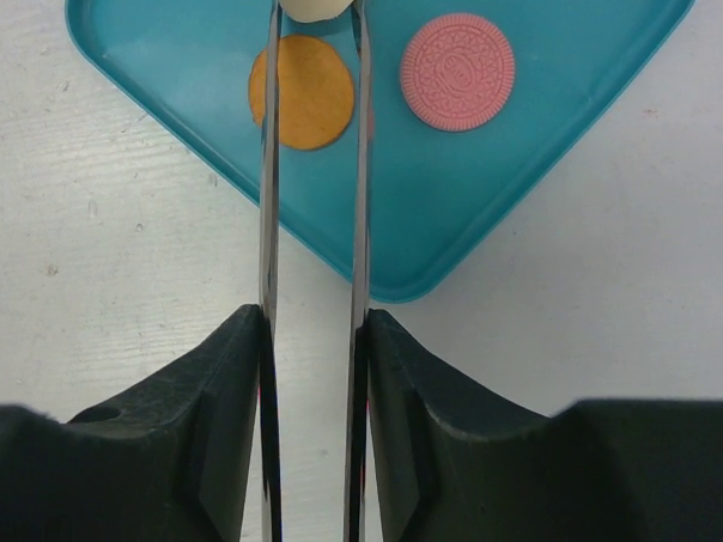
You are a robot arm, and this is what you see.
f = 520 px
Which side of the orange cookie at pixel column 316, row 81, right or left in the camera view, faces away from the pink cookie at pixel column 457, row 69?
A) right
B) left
B) left

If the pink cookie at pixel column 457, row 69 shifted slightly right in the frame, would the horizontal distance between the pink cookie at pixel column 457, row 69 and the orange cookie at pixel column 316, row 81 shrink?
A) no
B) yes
A) no

